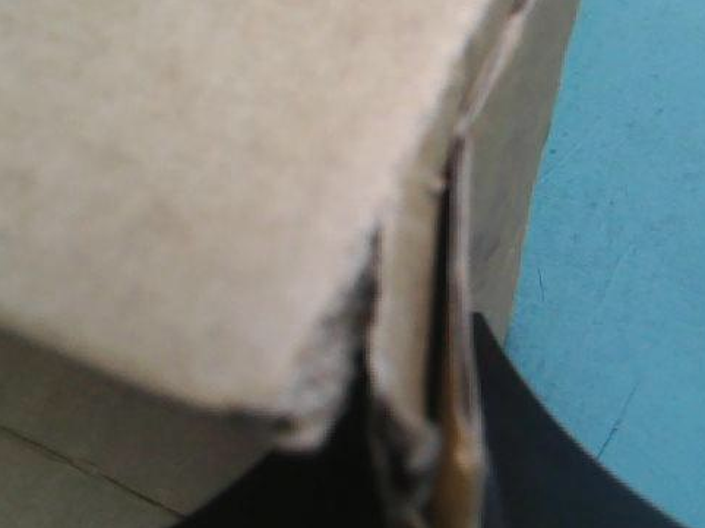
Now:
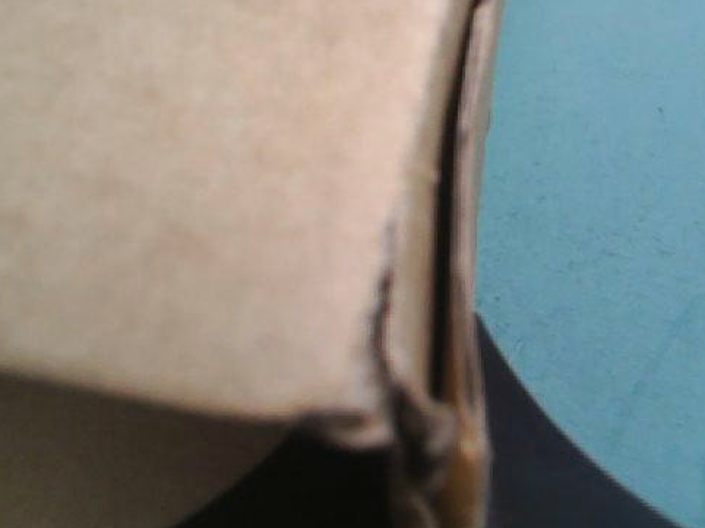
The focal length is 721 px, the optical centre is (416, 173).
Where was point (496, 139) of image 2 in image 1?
[616, 52]
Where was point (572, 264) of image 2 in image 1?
[688, 174]
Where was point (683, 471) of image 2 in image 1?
out of view
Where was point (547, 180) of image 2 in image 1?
[666, 94]
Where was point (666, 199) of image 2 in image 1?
out of view
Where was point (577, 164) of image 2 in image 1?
[697, 79]
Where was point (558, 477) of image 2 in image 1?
on the gripper
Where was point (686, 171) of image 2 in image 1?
out of view
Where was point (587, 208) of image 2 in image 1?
out of view
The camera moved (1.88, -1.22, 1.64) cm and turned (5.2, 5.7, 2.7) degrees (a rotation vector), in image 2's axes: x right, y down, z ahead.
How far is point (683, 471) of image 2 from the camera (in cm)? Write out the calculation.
Same point in image 1: out of view, so can't triangulate
Depth: about 23.8 cm
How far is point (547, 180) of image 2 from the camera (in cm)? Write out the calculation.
Same point in image 1: (666, 94)
Lens distortion: small
With the camera's turn undone = (666, 94) rotated by (-5.2, -5.7, -2.7) degrees = (584, 151)
Shift in x = 584 - 547 = 37 px
Pixels from centre = 584 - 416 = 168 px
Depth = (focal length * move right - pixels from centre * move ahead) / shift = (721 * 1.88 - 168 * 1.64) / 37 = (1355.48 - 275.52) / 37 = 1079.96 / 37 = 29.2 cm
